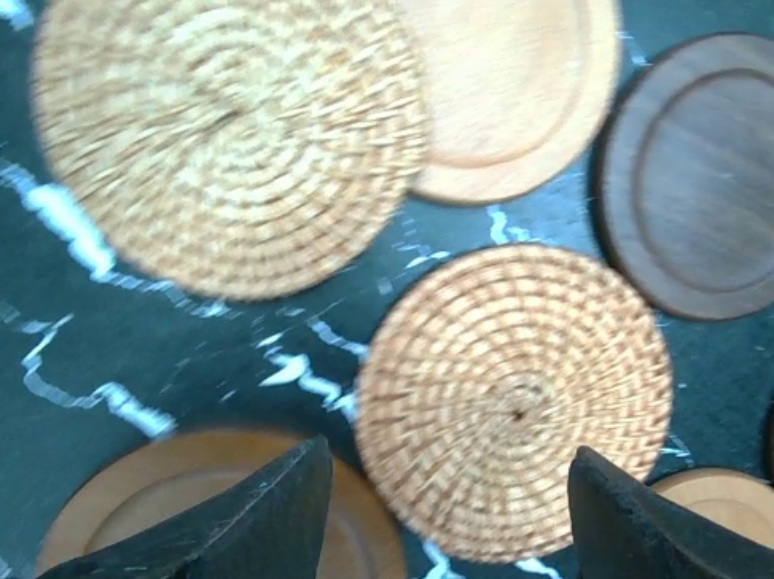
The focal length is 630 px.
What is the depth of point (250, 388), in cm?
18.9
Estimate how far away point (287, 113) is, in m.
0.16
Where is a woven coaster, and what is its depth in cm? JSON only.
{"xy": [523, 355], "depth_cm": 20.0}
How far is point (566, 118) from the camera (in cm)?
18.4
